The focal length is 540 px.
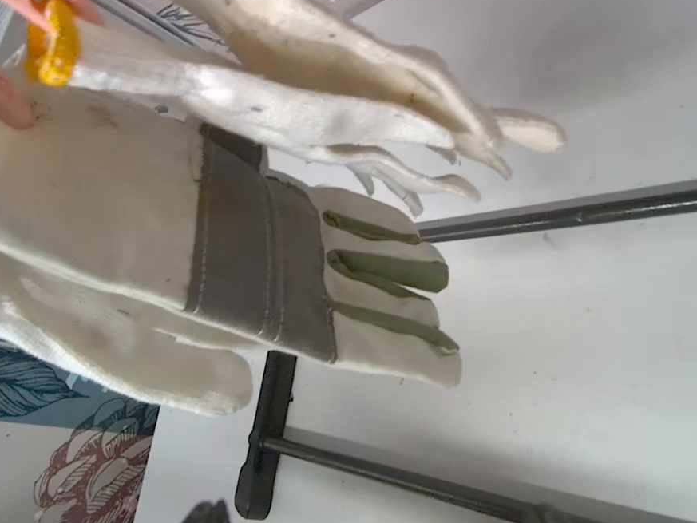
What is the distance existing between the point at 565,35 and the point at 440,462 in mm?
337

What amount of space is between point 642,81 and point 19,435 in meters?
0.787

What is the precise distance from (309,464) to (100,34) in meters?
0.438

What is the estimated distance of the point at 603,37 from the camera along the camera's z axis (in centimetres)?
40.6

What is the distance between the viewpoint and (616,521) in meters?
0.323

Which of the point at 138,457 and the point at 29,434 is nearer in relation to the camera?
the point at 29,434

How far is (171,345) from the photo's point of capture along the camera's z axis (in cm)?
23.2

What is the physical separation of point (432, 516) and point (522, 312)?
15.7 centimetres

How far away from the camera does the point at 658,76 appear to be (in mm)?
366

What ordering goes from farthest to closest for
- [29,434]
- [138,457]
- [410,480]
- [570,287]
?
[138,457], [29,434], [410,480], [570,287]

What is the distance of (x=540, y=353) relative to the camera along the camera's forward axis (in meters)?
0.381

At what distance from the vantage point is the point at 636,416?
32.7 cm

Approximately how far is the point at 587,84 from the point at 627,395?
21.9 centimetres

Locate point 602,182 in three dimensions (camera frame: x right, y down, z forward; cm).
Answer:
(18.3, -5.4, 37.7)

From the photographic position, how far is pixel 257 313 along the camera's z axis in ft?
0.682

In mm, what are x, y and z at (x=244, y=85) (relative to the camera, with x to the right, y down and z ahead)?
(-35, -57, 182)

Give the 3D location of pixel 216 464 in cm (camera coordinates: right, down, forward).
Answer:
(-14.7, 21.1, 63.3)

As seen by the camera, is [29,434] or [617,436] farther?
[29,434]

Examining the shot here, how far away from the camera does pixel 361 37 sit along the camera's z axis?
18.9 centimetres

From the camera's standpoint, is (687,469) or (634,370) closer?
(687,469)

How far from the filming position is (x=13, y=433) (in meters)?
0.713

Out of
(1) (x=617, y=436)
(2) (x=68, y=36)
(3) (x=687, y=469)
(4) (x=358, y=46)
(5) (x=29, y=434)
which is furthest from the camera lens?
(5) (x=29, y=434)
